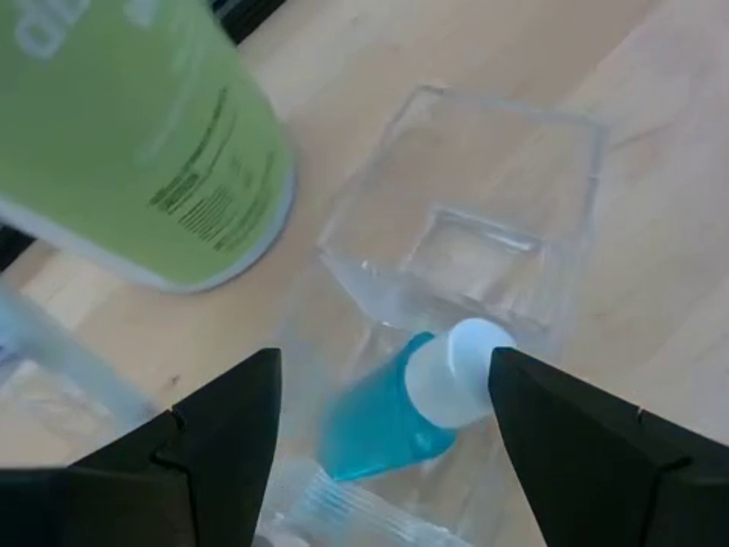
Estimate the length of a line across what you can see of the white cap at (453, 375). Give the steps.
Actual span ≈ 2.7 cm
Endpoints: (437, 424), (473, 317)
Span in pixels = √((473 − 437)² + (424 − 317)²) = 113 px
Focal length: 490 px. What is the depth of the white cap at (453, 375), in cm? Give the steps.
Distance = focal length × actual span ÷ span in pixels = 490 × 2.7 ÷ 113 = 11.7 cm
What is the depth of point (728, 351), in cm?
17.2
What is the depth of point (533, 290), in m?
0.195
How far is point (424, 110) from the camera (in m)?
0.231
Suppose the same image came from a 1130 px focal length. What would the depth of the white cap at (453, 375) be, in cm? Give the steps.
Distance = focal length × actual span ÷ span in pixels = 1130 × 2.7 ÷ 113 = 27.0 cm
